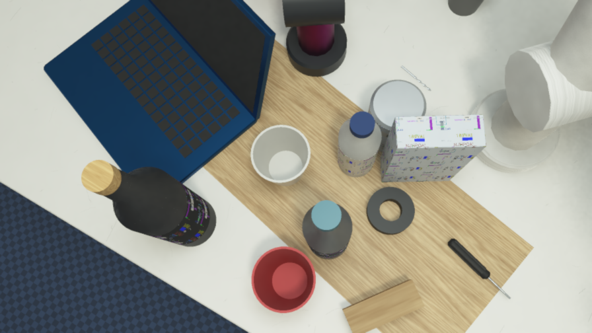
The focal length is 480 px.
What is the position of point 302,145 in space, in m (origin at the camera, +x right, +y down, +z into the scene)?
(0.009, -0.030, 0.682)

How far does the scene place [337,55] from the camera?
73.3cm

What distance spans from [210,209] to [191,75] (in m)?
0.23

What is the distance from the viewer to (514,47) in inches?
29.69

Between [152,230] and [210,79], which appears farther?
[210,79]

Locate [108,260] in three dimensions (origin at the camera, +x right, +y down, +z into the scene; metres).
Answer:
(-0.523, 0.262, 1.326)

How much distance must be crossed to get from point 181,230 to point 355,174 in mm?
265

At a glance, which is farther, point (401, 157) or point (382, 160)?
point (382, 160)

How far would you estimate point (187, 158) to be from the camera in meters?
0.73

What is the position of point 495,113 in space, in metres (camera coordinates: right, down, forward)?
(0.285, -0.075, 0.682)

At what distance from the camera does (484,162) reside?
70.4 cm

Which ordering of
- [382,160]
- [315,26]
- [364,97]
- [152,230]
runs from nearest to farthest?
[152,230] < [315,26] < [382,160] < [364,97]

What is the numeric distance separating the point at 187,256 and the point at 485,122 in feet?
1.57

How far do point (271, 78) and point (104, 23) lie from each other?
0.997 feet

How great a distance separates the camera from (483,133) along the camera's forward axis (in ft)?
1.77

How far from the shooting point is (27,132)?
77.9cm

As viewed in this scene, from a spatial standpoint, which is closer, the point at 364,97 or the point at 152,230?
the point at 152,230

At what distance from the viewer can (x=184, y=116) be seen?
0.75 metres

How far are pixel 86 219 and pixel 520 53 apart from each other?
2.103 ft

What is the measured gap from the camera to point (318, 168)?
2.387 feet

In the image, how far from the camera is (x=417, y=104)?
62.6 cm

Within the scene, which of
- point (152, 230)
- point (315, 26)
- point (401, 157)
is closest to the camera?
point (152, 230)

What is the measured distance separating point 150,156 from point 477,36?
0.55 m
